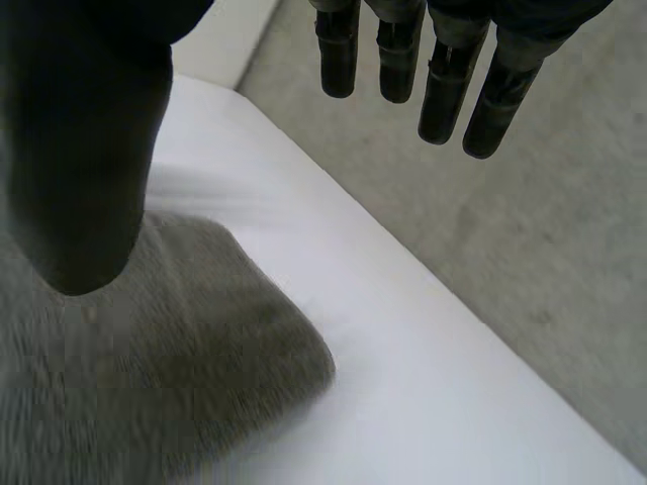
- farther item, pixel [565, 202] vs pixel [245, 135]: Pixel [245, 135].
- pixel [543, 117] distance from lens: 22.9 inches.
- pixel [201, 120] camera depth: 26.0 inches.
